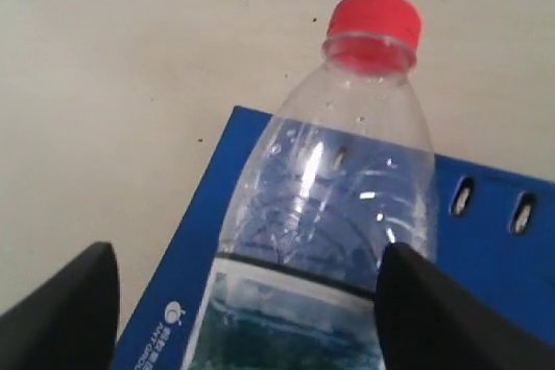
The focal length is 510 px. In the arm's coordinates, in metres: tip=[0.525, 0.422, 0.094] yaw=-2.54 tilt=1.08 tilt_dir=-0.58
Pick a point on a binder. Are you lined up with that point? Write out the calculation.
Binder: pixel (511, 228)
Going straight down, the gripper lands at: (262, 287)
Error right in the picture ≈ 0.051 m
Error up in the picture ≈ 0.025 m
Picture right, in the arm's axes = (cos(yaw), sin(yaw)) = (cos(-2.54), sin(-2.54)) = (-0.824, -0.566)
Picture up, in the arm's axes = (-sin(yaw), cos(yaw)) = (0.566, -0.824)
Move = error right × picture right + error up × picture up = 0.051 × (-0.824, -0.566) + 0.025 × (0.566, -0.824) = (-0.028, -0.049) m
New position = tip + move = (0.525, 0.422) + (-0.028, -0.049) = (0.497, 0.373) m
Length of the move = √((-0.028)² + (-0.049)²) = 0.056 m
Lined up (within 0.02 m)? 0.056 ≥ 0.02, so no
